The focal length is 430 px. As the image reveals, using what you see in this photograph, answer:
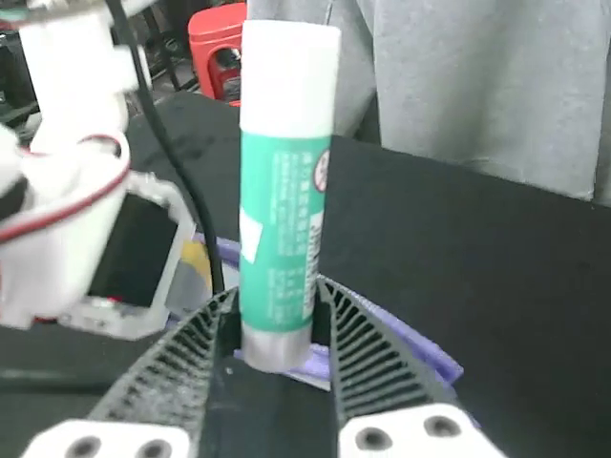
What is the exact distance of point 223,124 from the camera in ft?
2.00

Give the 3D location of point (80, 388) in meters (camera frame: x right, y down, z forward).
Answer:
(-0.187, 0.142, 0.371)

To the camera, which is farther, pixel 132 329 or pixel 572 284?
pixel 572 284

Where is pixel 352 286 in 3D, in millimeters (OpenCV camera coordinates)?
(47, 57, 386)

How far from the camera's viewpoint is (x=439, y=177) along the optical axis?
45.3 centimetres

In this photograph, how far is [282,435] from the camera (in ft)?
1.03

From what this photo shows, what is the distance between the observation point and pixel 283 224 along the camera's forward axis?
0.346ft

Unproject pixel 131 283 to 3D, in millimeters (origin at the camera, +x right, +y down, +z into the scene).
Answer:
(-47, 17, 122)

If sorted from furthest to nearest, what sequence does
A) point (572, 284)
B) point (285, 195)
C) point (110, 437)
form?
point (572, 284) → point (285, 195) → point (110, 437)

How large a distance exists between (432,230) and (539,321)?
11.8cm

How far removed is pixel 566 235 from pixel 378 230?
0.16 m

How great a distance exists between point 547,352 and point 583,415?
4.6 cm

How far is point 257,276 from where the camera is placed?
0.11 meters

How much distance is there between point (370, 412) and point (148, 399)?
0.140ft

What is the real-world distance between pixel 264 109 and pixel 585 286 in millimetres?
349

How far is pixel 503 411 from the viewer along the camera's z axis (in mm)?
297

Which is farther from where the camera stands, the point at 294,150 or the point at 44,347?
the point at 44,347

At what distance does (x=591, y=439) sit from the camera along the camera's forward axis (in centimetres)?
27.5

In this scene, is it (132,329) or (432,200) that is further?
(432,200)

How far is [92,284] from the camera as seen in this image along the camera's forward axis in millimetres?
111

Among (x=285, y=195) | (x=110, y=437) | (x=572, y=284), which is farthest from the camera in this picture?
(x=572, y=284)

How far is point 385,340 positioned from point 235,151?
1.607ft

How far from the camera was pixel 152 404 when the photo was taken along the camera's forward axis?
0.08 meters
